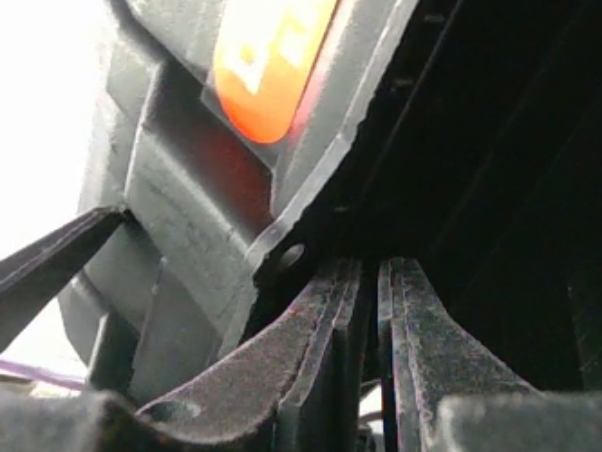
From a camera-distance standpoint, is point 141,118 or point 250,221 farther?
point 141,118

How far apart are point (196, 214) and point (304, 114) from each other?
37 mm

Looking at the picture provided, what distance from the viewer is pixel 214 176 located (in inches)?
5.94

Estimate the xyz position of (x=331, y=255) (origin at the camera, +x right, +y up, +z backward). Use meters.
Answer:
(0.007, -0.006, -0.150)

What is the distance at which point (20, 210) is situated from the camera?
2.389ft

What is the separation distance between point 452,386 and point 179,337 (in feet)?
0.38

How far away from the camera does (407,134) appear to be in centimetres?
13.5

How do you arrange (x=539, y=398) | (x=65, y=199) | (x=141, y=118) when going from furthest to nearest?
1. (x=65, y=199)
2. (x=141, y=118)
3. (x=539, y=398)

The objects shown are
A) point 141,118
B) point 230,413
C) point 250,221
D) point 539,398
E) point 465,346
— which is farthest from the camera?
point 141,118

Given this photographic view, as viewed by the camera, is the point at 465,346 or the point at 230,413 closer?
the point at 230,413

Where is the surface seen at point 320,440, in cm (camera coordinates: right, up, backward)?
(0.3, -2.6, -9.1)

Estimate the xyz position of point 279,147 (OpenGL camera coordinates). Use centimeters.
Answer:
(-0.4, 1.6, -14.4)

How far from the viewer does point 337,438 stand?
110 mm

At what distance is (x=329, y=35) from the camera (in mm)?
123

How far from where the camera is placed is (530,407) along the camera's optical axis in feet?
0.11

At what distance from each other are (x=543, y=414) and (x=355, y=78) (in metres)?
0.10

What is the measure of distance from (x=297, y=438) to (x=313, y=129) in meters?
0.07

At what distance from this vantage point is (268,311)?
15.1 cm

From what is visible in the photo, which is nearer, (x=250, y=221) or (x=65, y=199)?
(x=250, y=221)

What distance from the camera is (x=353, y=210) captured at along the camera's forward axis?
0.470 ft

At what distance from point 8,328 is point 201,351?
5.8cm

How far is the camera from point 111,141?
194mm

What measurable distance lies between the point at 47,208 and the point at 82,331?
0.52 metres
